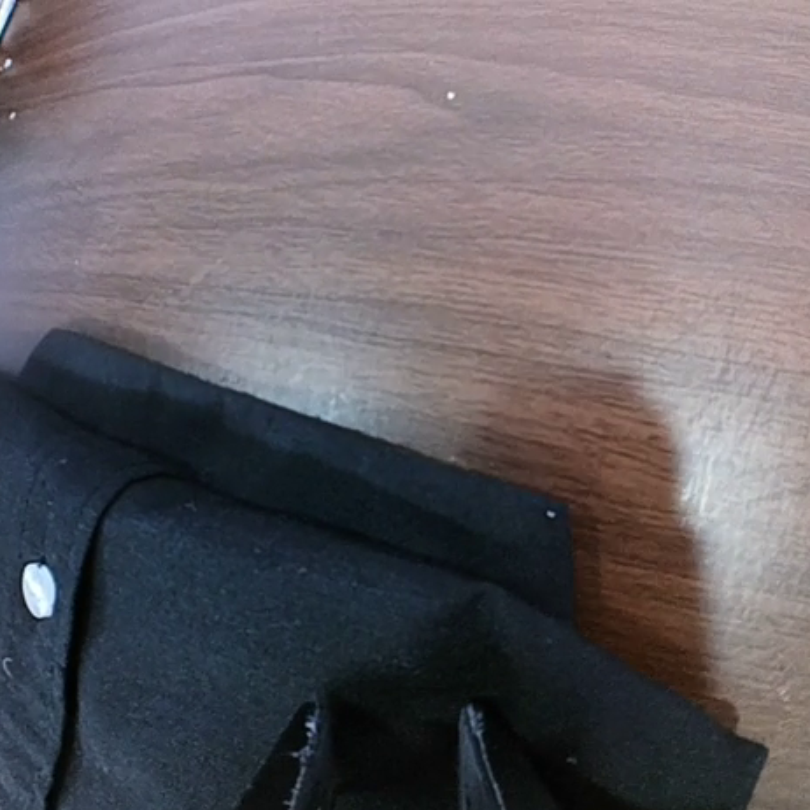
**Question:** Given the fingertips' 4 cm straight-line range, does the small white button lie out of range?
**Answer:** yes

**Question:** In the frame, are the jaws right or left of the black cloth at 258,560?
**Answer:** right

**Question:** Does 1 cm of forward motion overshoot the black cloth at 258,560, in terms of where the gripper's fingertips end up?
**Answer:** no

